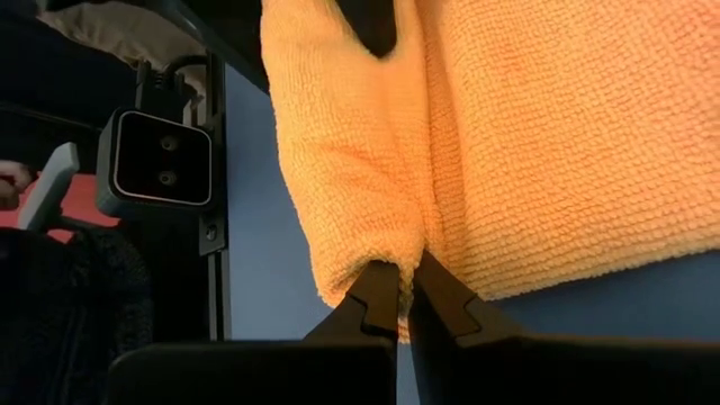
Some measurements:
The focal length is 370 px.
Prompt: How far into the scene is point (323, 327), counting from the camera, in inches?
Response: 2.4 in from the camera.

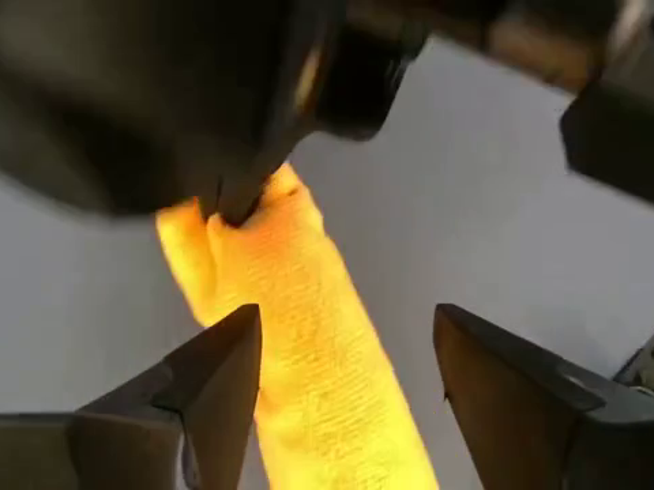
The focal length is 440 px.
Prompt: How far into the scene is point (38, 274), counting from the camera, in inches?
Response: 5.4 in from the camera.

